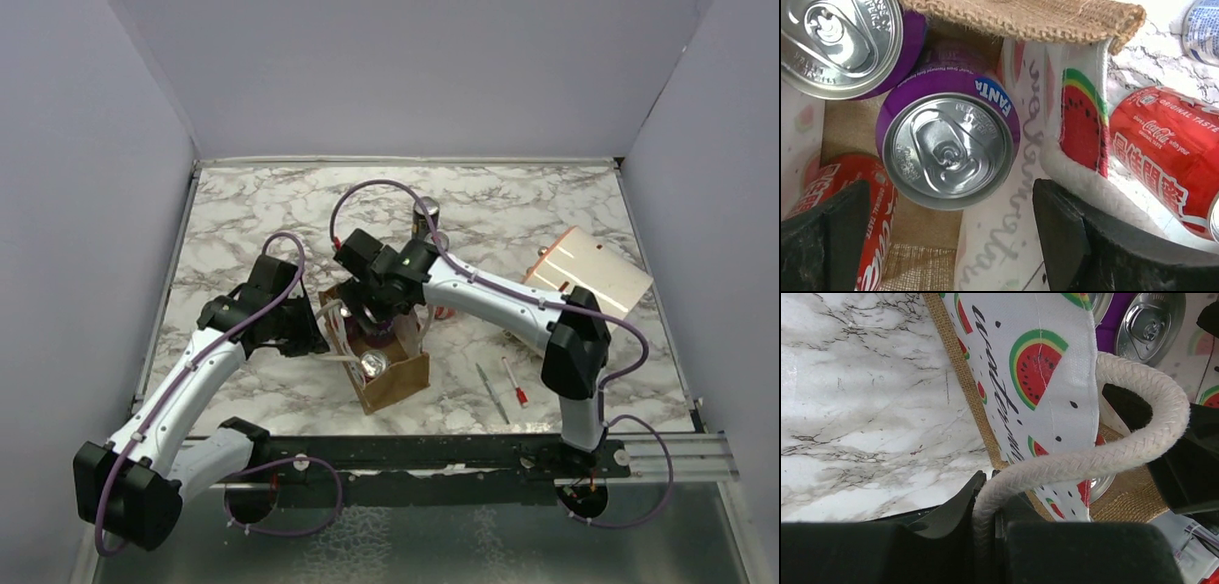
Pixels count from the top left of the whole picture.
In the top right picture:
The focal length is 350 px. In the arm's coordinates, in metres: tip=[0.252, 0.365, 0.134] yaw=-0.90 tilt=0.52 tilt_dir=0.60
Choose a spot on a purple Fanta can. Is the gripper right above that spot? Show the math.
Purple Fanta can: at (949, 150)
Spot straight below the gripper: (952, 185)
Gap right in the picture ≈ -0.001 m
Gap up in the picture ≈ 0.017 m
Picture right, in the arm's axes = (cos(yaw), sin(yaw)) = (cos(-0.90), sin(-0.90)) = (0.622, -0.783)
Picture up, in the arm's axes = (-sin(yaw), cos(yaw)) = (0.783, 0.622)
Move = gap right × picture right + gap up × picture up = -0.001 × (0.622, -0.783) + 0.017 × (0.783, 0.622) = (0.013, 0.011) m
Target = tip + move = (0.252, 0.365) + (0.013, 0.011) = (0.265, 0.376) m
Length of the move = √(0.013² + 0.011²) = 0.017 m
Lined up (within 0.02 m)? 0.017 < 0.02, so yes
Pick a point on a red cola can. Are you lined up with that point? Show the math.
Red cola can: at (880, 228)
Spot straight below the gripper: (952, 185)
Gap right in the picture ≈ -0.042 m
Gap up in the picture ≈ -0.051 m
Picture right, in the arm's axes = (cos(yaw), sin(yaw)) = (cos(-0.90), sin(-0.90)) = (0.622, -0.783)
Picture up, in the arm's axes = (-sin(yaw), cos(yaw)) = (0.783, 0.622)
Move = gap right × picture right + gap up × picture up = -0.042 × (0.622, -0.783) + (-0.051) × (0.783, 0.622) = (-0.066, 0.001) m
Target = tip + move = (0.252, 0.365) + (-0.066, 0.001) = (0.186, 0.366) m
Length of the move = √((-0.066)² + 0.001²) = 0.066 m
Lined up (within 0.02 m)? 0.066 ≥ 0.02, so no
